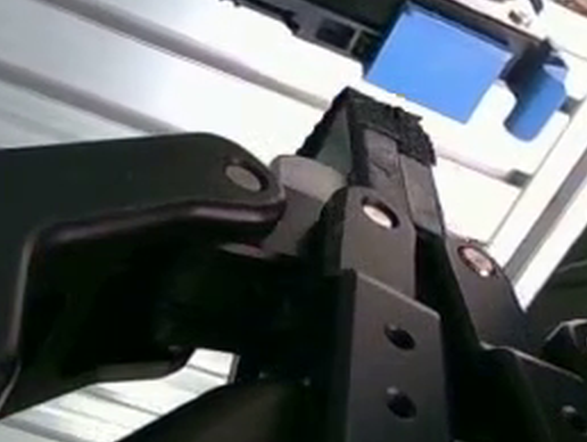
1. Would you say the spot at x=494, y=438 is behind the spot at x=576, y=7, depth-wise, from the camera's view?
no
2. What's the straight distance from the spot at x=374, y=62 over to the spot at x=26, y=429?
I'd say 36.2 centimetres.
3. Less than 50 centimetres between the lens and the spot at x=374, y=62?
yes
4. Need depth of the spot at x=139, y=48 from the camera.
36.4 centimetres, roughly.
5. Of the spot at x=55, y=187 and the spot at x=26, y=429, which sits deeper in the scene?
The spot at x=26, y=429 is further away.
